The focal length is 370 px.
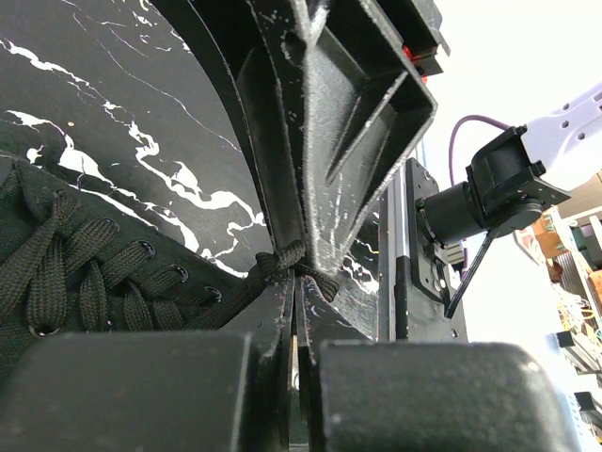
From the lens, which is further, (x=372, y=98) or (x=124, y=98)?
(x=124, y=98)

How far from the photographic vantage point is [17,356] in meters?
0.12

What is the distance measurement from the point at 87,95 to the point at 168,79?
0.06 m

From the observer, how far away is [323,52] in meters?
0.12

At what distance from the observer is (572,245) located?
133.86 inches

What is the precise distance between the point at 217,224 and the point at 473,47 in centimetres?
60.4

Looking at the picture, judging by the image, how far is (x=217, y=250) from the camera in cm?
23.2

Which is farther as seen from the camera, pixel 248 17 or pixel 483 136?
pixel 483 136

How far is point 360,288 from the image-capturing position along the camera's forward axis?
323 millimetres

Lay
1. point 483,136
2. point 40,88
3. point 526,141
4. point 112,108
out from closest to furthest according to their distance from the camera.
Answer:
point 40,88
point 112,108
point 526,141
point 483,136

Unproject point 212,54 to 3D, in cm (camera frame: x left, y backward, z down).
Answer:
(3.3, -13.4, -6.4)

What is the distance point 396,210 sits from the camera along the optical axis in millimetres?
443

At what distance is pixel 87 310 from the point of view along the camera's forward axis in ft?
0.41

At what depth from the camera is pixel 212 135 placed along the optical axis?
10.50 inches

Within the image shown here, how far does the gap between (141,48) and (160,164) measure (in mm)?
91

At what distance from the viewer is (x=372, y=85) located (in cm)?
13.5

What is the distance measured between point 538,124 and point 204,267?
1.090 feet

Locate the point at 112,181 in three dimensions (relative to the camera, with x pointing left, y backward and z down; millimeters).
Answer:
(104, -200, -26)

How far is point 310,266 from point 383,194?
1.012ft

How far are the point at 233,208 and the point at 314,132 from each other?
0.479 ft

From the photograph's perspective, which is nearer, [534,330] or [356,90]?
[356,90]

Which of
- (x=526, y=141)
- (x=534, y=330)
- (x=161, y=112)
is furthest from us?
(x=534, y=330)

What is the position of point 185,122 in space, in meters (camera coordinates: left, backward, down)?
(0.081, -0.253, -0.074)
